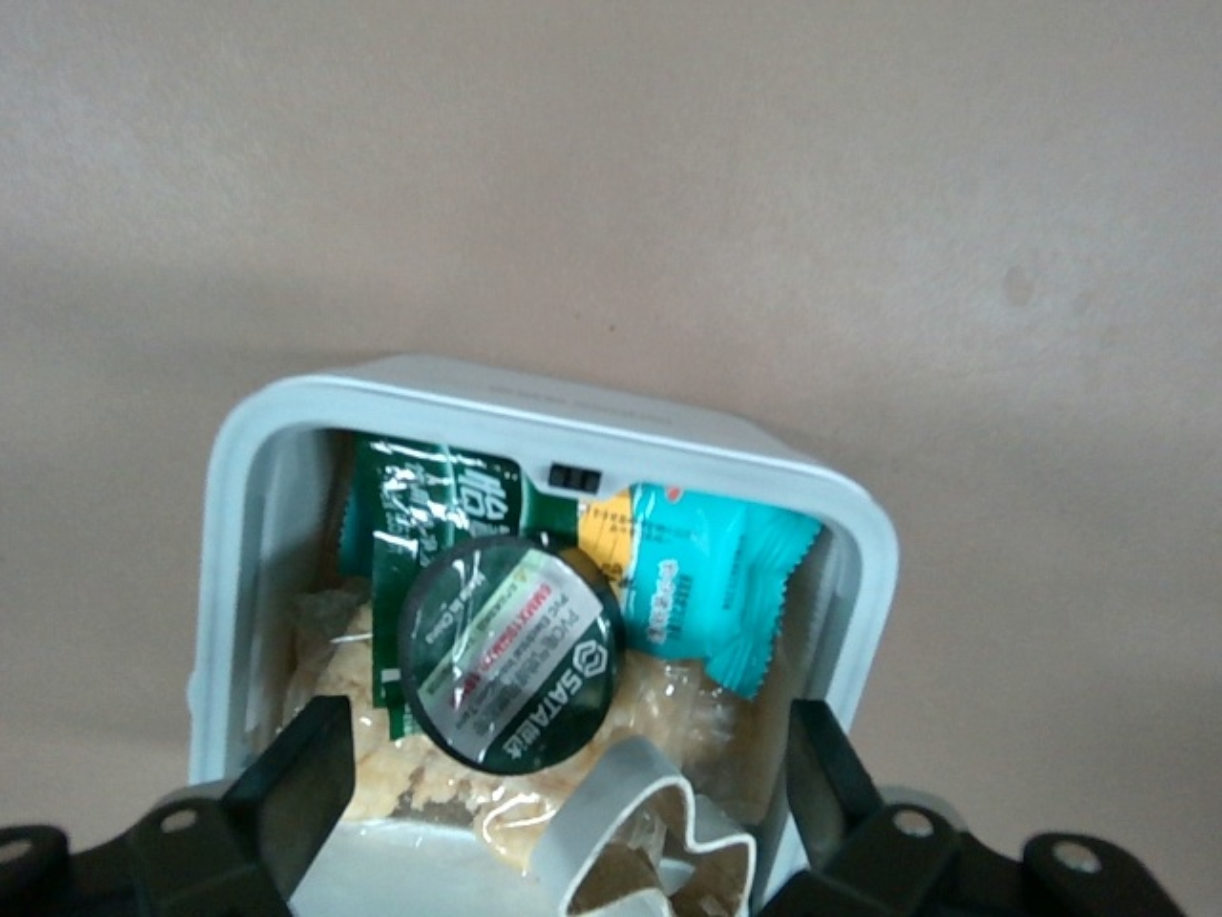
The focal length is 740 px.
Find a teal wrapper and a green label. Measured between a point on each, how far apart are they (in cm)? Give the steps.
Teal wrapper: pixel (695, 581), depth: about 17.1 cm
Green label: pixel (505, 656), depth: about 16.6 cm
Offset in the image plane: about 4.6 cm
Depth offset = 17.1 - 16.6 = 0.5 cm
Distance = sqrt(offset in the image plane^2 + depth offset^2) = sqrt(4.6^2 + 0.5^2) = 4.6 cm
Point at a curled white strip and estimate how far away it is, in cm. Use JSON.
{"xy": [631, 833], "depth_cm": 18.2}
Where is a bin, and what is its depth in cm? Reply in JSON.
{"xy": [258, 497], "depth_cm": 15.5}
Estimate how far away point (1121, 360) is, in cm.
27.8
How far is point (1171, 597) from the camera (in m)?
0.302
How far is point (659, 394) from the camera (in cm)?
27.3
